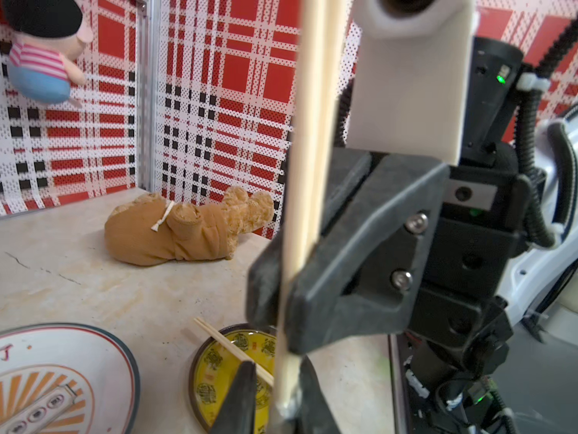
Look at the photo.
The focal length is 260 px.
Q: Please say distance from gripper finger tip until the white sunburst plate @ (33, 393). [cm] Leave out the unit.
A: 29.1
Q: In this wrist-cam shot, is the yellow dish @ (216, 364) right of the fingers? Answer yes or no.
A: no
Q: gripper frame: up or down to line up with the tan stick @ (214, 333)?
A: down
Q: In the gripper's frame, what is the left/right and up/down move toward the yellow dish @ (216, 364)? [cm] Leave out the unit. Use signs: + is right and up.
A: -6.5, -19.5
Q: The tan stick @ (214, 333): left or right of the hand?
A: left
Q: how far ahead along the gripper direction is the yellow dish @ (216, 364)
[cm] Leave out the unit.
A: 14.9
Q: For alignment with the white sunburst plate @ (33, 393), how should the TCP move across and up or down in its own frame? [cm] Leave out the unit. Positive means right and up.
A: -22.8, -15.7
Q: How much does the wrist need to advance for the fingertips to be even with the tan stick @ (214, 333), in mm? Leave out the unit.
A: 175
